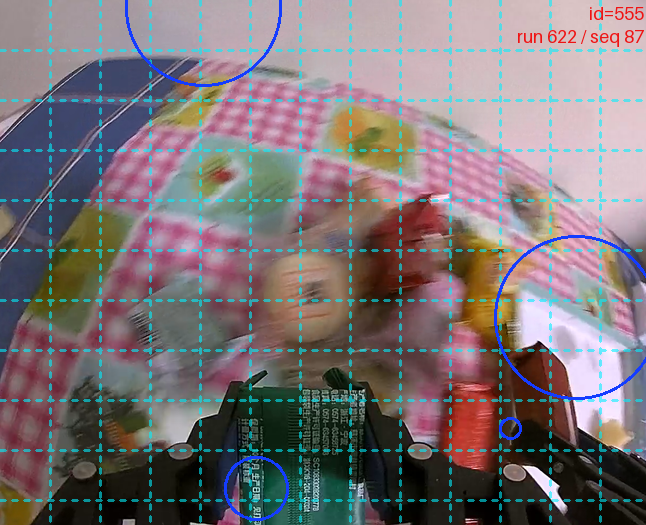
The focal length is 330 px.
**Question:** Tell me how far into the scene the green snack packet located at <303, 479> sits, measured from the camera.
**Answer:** about 8.1 centimetres

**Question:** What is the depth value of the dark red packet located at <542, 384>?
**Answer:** about 14.0 centimetres

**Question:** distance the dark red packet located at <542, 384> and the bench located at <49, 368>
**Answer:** about 32.5 centimetres

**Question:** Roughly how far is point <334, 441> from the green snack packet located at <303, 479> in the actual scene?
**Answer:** about 1.5 centimetres

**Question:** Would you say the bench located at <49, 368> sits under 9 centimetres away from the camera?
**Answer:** nope

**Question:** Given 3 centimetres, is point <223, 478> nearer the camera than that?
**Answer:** nope

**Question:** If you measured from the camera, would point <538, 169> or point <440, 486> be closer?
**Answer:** point <440, 486>

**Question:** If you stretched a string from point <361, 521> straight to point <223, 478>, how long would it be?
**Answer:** about 4.9 centimetres

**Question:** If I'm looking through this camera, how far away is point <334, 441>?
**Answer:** about 8.7 centimetres

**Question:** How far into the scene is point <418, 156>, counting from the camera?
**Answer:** about 37.2 centimetres

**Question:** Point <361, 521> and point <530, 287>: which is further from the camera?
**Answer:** point <530, 287>

